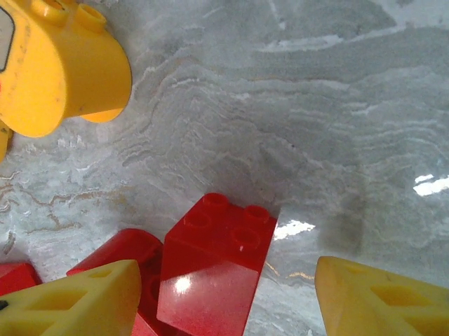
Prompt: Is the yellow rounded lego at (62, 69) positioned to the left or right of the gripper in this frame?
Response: Left.

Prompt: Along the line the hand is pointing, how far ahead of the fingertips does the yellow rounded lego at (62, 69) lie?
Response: 0.6 in.

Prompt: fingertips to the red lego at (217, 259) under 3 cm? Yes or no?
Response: Yes.

